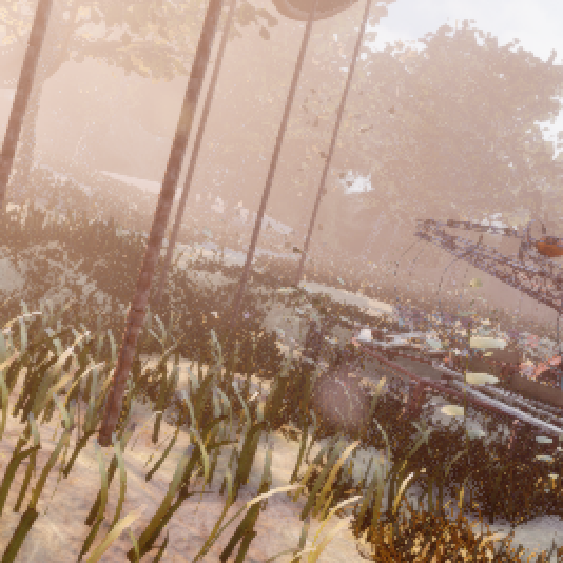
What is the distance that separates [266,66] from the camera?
71963 millimetres

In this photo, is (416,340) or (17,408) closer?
(17,408)

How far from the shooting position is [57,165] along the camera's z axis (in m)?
51.4

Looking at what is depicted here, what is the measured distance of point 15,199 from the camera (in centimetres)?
2810

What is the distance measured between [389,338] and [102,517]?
49.0 feet

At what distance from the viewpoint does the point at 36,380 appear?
6.81 meters

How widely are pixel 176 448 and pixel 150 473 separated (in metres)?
2.17

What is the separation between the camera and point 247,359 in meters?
15.2

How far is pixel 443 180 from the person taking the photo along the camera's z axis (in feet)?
233

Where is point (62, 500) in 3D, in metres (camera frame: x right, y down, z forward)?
(-1.84, 1.81, 5.67)

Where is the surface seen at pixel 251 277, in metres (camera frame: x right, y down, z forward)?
(-1.16, -0.24, 24.82)

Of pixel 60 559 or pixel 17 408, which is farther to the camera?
pixel 17 408

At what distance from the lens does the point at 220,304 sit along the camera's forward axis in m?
22.0

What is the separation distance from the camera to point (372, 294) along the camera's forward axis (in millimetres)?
35585

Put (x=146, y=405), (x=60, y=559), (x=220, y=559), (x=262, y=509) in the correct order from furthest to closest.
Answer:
(x=146, y=405) → (x=262, y=509) → (x=220, y=559) → (x=60, y=559)

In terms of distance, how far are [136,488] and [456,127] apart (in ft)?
239

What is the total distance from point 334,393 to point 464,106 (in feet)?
212

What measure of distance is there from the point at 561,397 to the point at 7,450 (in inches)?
476

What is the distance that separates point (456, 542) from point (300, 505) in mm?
1799

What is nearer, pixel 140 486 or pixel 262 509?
pixel 140 486

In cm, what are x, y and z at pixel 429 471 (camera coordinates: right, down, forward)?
(229, 295, 1104)

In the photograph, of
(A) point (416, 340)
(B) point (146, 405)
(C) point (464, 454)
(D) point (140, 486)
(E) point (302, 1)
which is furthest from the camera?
(A) point (416, 340)

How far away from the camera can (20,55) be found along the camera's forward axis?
30.7 metres
